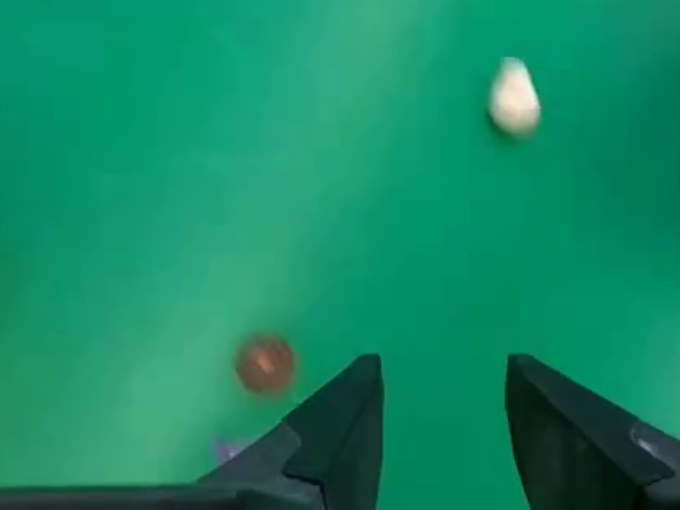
If a crop box centered on the dark brown trinket were slid until it was centered on the whitish skull, would it slide right or left?
right
Suppose a calibration error shifted a marker from the dark brown trinket to the whitish skull. In which direction is the shift, right or left?
right
